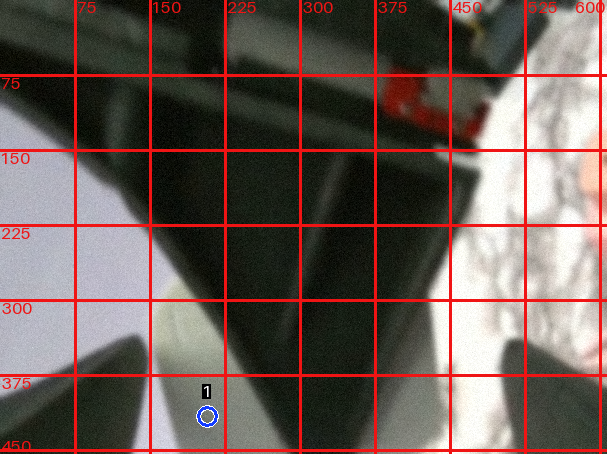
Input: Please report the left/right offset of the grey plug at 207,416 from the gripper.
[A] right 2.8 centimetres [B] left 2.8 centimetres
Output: B
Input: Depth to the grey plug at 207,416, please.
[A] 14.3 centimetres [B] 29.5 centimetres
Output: A
